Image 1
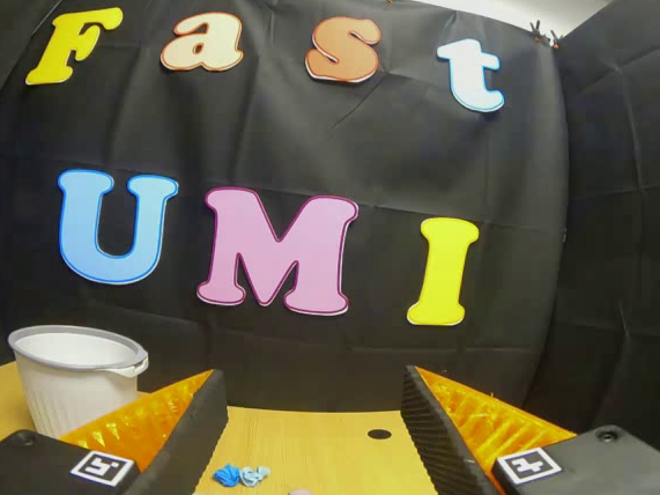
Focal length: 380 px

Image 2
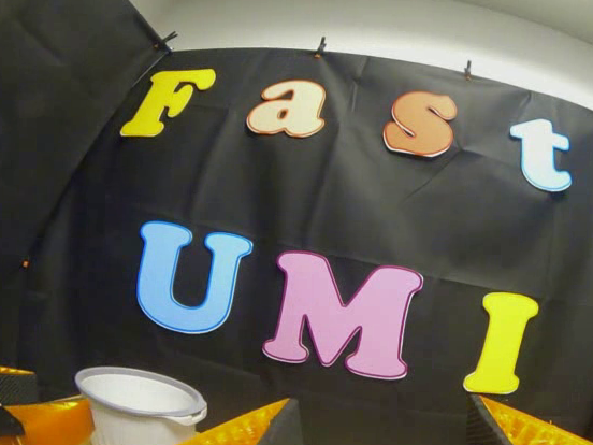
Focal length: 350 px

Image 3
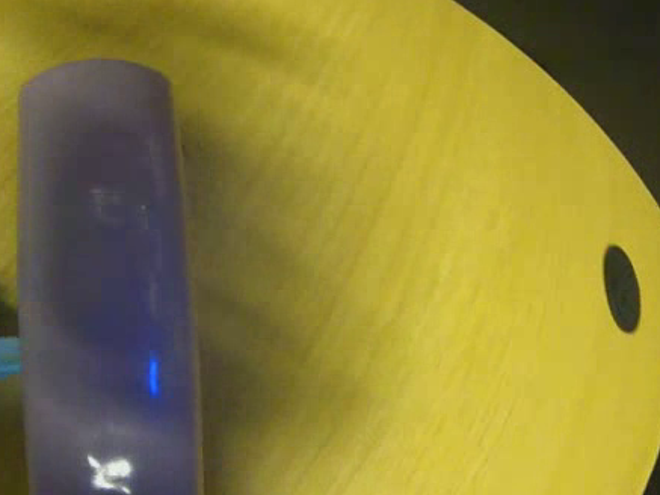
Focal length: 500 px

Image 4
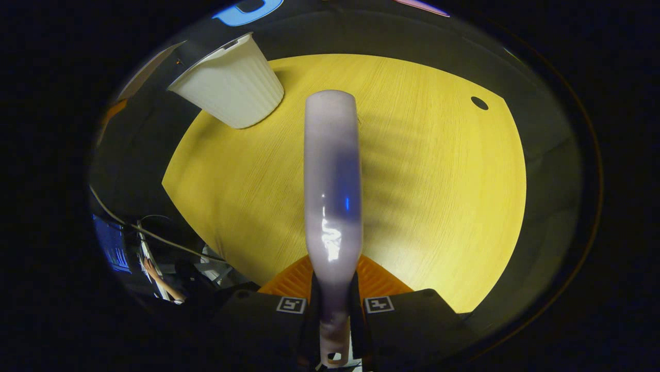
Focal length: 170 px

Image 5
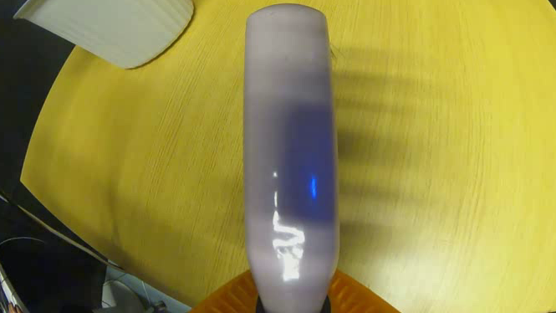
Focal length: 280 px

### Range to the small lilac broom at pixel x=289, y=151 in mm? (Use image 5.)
91

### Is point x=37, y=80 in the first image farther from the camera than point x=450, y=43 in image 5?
yes

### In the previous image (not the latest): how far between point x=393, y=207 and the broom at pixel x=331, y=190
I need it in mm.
127

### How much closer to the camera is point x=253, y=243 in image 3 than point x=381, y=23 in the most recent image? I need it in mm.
89

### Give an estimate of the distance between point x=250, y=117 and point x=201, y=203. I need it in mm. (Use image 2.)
315

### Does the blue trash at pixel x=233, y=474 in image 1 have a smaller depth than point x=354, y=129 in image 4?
no

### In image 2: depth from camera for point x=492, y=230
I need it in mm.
759

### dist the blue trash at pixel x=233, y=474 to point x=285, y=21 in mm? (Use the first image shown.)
1205

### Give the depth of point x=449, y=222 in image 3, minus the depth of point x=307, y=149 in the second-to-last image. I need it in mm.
80

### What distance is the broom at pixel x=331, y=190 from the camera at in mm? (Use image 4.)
91

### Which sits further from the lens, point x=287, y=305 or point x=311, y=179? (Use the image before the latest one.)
point x=311, y=179

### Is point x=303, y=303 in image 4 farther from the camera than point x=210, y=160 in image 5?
no

